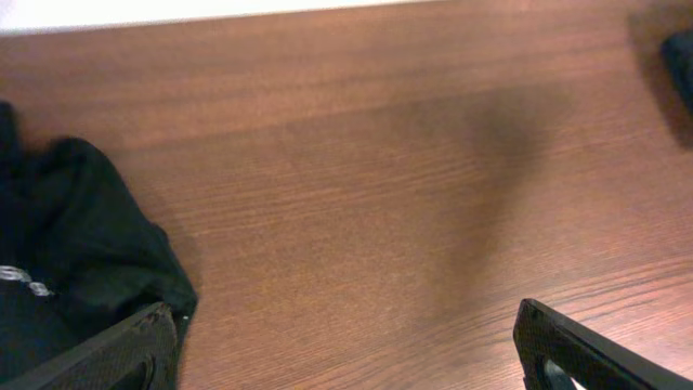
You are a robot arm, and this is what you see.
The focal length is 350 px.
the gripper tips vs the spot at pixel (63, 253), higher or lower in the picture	lower
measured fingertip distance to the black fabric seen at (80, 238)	27 cm
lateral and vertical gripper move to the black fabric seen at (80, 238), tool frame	21 cm to the left, 8 cm down
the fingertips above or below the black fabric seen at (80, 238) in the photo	below
